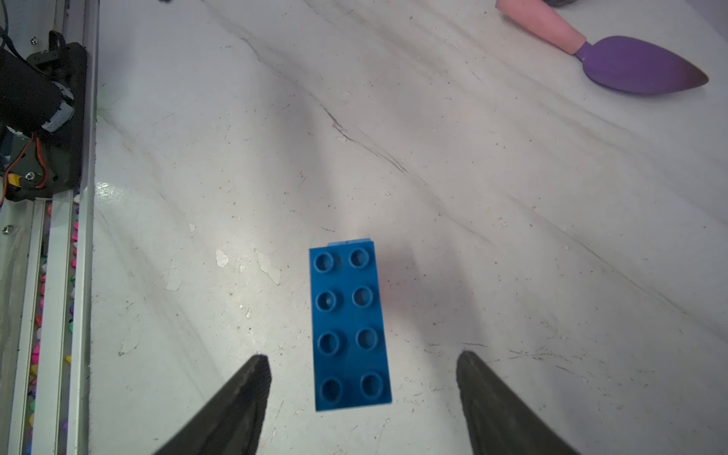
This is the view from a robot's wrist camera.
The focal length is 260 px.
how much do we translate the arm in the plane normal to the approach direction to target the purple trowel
28.2 centimeters to the right and 10.6 centimeters up.

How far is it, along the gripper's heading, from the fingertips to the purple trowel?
24.7 centimeters ahead.

